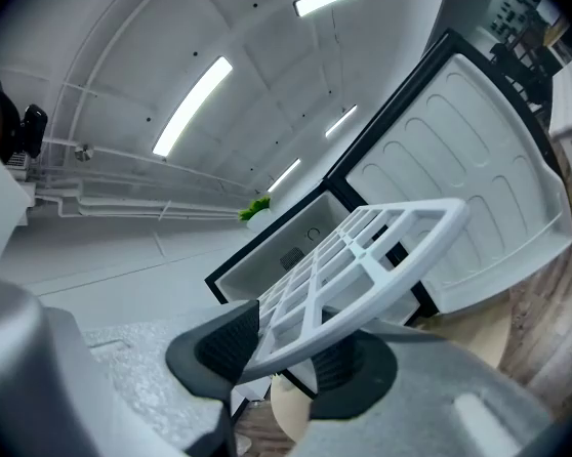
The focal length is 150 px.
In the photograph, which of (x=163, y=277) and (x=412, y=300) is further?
(x=163, y=277)

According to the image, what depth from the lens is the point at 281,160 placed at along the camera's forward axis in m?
4.523

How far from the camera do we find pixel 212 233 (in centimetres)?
323.8

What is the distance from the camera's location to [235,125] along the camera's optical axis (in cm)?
262.6

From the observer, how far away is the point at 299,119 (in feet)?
11.592

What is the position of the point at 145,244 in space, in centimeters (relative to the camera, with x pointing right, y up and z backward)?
(-212.2, -24.3, -184.6)

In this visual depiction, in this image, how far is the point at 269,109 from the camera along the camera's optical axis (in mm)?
2758

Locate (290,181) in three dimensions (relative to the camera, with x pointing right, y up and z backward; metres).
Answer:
(0.150, 1.513, -4.894)

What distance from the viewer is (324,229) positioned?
57.5 centimetres

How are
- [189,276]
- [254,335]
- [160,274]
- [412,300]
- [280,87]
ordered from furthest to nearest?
[280,87] → [189,276] → [160,274] → [412,300] → [254,335]

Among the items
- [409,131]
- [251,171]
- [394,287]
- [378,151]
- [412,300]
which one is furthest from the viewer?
[251,171]

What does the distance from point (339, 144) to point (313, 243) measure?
5007 mm

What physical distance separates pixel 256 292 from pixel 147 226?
104.45 inches

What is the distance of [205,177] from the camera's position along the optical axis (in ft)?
10.346

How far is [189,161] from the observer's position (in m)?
2.580

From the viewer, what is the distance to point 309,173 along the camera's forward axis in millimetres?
4763

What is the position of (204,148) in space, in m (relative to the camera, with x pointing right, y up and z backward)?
(-1.573, 1.560, -2.594)

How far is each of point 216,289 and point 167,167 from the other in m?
2.933

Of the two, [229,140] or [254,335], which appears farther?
[229,140]

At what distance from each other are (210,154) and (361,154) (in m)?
3.341

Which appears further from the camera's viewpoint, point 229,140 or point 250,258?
point 229,140

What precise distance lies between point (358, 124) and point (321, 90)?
174.1 centimetres

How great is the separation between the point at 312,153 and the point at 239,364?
210.83 inches
